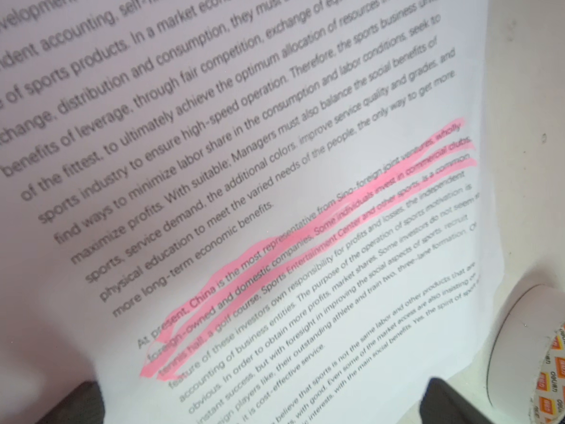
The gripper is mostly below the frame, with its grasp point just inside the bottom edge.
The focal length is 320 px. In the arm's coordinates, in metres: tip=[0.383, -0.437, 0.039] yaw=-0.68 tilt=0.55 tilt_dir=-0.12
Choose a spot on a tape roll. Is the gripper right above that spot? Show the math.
Tape roll: pixel (540, 357)
Spot straight below the gripper: (222, 362)
Error right in the image ~ 0.196 m
Error up in the image ~ -0.046 m
Image right, in the arm's axes = (cos(yaw), sin(yaw)) = (cos(-0.68), sin(-0.68)) = (0.778, -0.629)
Image up, in the arm's axes = (-sin(yaw), cos(yaw)) = (0.629, 0.778)
Move = error right * image right + error up * image up = 0.196 * (0.778, -0.629) + (-0.046) * (0.629, 0.778) = (0.124, -0.159) m
Target = tip + move = (0.383, -0.437) + (0.124, -0.159) = (0.507, -0.596) m
Length of the move = sqrt(0.124**2 + (-0.159)**2) = 0.202 m
Lined up (within 0.02 m)? 0.202 >= 0.02, so no
